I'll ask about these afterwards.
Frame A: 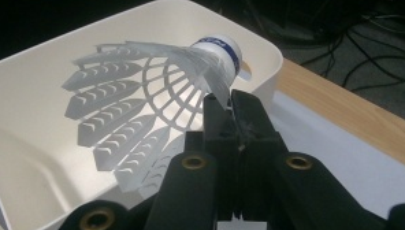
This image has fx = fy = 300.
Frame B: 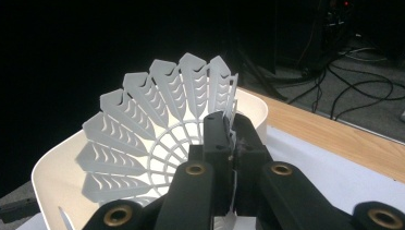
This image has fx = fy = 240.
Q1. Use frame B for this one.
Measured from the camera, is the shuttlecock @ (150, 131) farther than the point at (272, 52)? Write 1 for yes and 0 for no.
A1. 0

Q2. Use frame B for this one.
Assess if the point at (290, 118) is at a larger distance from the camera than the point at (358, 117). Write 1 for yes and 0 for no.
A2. 0

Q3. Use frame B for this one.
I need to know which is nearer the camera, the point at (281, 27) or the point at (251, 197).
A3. The point at (251, 197).

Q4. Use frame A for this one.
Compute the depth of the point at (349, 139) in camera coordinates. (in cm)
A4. 38.0 cm.

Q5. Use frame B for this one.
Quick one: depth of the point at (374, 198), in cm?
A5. 32.0 cm.

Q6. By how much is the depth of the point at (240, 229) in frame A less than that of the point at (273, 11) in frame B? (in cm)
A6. 102.8 cm.

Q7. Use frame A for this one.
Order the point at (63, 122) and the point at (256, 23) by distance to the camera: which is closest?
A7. The point at (63, 122).

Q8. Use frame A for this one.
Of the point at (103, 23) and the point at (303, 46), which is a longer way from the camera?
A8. The point at (303, 46).

